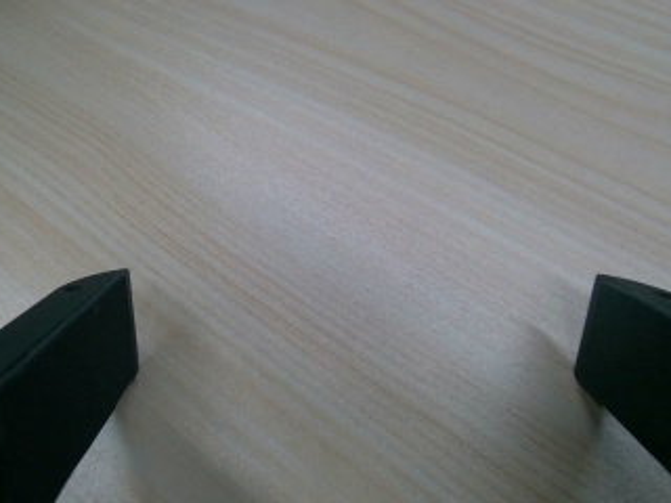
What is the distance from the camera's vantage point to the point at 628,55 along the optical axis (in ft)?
0.480

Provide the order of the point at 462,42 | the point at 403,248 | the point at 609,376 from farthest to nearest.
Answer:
1. the point at 462,42
2. the point at 403,248
3. the point at 609,376

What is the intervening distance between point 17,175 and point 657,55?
0.192m

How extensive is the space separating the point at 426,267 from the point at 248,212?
0.046 meters

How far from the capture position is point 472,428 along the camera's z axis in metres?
0.095

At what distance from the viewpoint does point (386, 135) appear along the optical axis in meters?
0.127

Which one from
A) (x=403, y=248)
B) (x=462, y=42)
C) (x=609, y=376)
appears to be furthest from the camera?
(x=462, y=42)

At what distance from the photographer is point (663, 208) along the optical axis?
4.80 inches

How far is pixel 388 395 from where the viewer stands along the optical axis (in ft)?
0.319

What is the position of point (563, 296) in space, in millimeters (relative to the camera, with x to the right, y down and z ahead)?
(53, 11, 109)

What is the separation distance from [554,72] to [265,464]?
136 mm

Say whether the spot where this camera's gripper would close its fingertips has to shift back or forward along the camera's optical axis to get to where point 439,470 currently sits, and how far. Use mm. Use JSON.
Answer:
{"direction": "back", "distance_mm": 21}

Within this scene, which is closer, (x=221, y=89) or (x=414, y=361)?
(x=414, y=361)

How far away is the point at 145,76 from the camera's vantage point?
0.438 ft

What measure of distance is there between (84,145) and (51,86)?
27 mm

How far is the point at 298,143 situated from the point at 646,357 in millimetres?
91

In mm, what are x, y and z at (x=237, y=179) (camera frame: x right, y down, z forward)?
(-26, -19, 119)

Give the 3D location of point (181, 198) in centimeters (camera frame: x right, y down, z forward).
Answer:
(-4.0, -1.4, 11.5)

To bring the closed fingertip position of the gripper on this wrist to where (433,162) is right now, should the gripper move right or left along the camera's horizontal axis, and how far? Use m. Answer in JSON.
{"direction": "right", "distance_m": 0.024}

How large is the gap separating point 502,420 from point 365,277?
0.137ft

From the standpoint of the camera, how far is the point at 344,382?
0.098 meters

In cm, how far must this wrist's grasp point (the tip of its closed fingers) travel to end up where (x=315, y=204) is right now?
2.0

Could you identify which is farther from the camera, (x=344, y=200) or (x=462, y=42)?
(x=462, y=42)

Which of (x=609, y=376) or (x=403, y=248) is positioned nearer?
(x=609, y=376)

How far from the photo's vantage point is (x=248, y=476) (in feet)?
0.291

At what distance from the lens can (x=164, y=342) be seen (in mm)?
99

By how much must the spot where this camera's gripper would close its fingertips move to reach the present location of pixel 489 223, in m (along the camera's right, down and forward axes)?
(0.036, -0.014, 0.004)
